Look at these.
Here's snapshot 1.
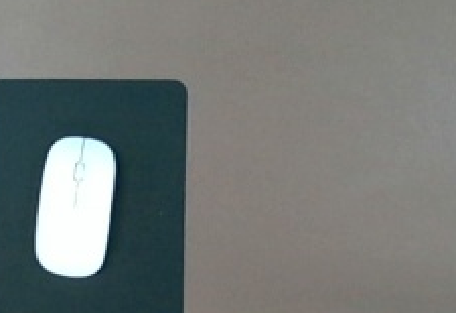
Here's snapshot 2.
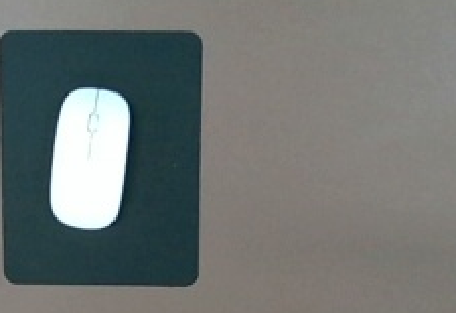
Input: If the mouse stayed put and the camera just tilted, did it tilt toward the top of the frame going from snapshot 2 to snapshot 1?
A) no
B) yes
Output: B
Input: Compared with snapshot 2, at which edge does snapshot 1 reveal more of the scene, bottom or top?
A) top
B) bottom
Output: A
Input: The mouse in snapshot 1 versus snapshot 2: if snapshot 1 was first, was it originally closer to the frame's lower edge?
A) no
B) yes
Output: B
